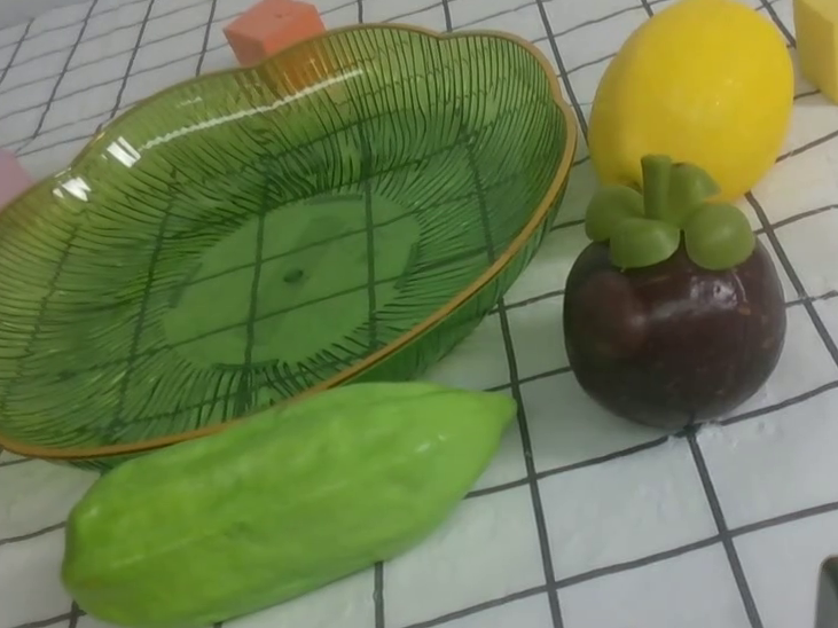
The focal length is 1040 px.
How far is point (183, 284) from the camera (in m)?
0.424
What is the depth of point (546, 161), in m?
0.376
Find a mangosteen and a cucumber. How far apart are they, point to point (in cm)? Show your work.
Mangosteen: pixel (671, 295), depth ≈ 26.4 cm
Cucumber: pixel (268, 507), depth ≈ 26.5 cm
Difference in the image plane ≈ 11.6 cm
Depth difference = 26.5 - 26.4 = 0.1 cm
Total distance = sqrt(difference in the image plane^2 + depth difference^2) = sqrt(11.6^2 + 0.1^2) = 11.6 cm
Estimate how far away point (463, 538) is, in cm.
29.0
